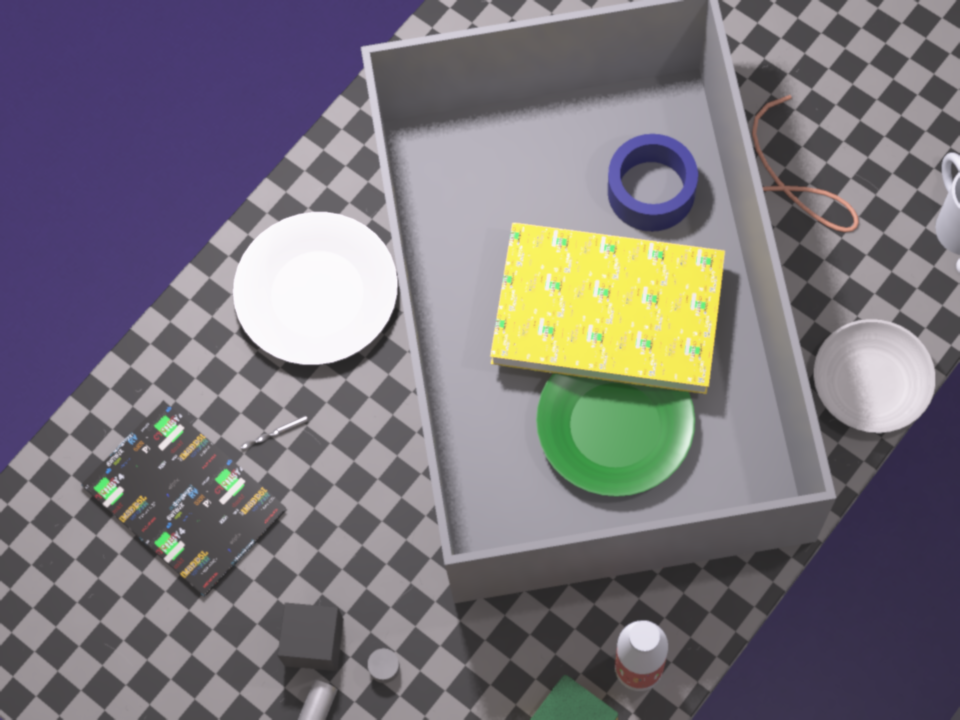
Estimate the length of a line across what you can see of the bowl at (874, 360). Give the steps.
Physical size: about 12.7 cm
Edges: (874, 320), (874, 431)
Size in the image = 431 - 320 = 111 px
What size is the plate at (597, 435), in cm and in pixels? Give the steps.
Physical size: about 16.7 cm
Edges: (537, 428), (688, 448)
Size in the image = sqrt((688 - 537)^2 + (448 - 428)^2) = 152 px
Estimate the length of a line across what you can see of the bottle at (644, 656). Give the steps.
Physical size: about 4.8 cm
Edges: (617, 653), (665, 659)
Size in the image = sqrt((665 - 617)^2 + (659 - 653)^2) = 48 px
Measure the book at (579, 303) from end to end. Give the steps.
Physical size: about 24.1 cm
Edges: (501, 293), (715, 322)
Size in the image = sqrt((715 - 501)^2 + (322 - 293)^2) = 216 px
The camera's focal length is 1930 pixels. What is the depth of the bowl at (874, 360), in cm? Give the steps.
Depth = focal length * physical size / size in the image = 1930 * 12.7 / 111 = 220.8 cm
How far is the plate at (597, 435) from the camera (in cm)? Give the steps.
Depth = focal length * physical size / size in the image = 1930 * 16.7 / 152 = 212.0 cm
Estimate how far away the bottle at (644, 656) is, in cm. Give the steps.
Depth = focal length * physical size / size in the image = 1930 * 4.8 / 48 = 193.0 cm
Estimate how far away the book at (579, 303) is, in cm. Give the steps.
Depth = focal length * physical size / size in the image = 1930 * 24.1 / 216 = 215.3 cm
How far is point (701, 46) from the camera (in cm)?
225.2
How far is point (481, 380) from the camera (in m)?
2.178
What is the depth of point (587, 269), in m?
2.169
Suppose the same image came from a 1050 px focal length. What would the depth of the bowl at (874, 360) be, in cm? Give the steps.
Depth = focal length * physical size / size in the image = 1050 * 12.7 / 111 = 120.1 cm
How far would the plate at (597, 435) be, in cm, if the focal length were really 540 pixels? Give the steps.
Depth = focal length * physical size / size in the image = 540 * 16.7 / 152 = 59.3 cm
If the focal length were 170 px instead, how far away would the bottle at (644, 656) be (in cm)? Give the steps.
Depth = focal length * physical size / size in the image = 170 * 4.8 / 48 = 17.0 cm
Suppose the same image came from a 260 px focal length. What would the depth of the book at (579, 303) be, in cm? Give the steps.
Depth = focal length * physical size / size in the image = 260 * 24.1 / 216 = 29.0 cm
